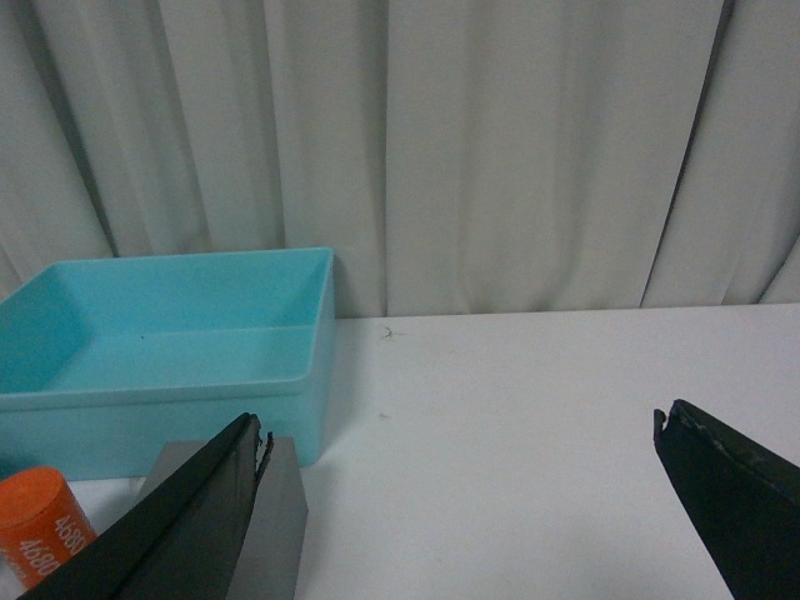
Operator: To point the jaws dead-on at the cylinder seen at (44, 525), how much should they move horizontally and vertically in the gripper's frame?
Robot: Left by 228 millimetres and down by 200 millimetres.
Operator: From the wrist camera view, is the square-recess cube seen at (283, 520) on the gripper's left side? Yes or no?
Robot: Yes.
Operator: In the direction the gripper is pointing, how far off is the cylinder seen at (44, 525)?
Robot: 119 millimetres.
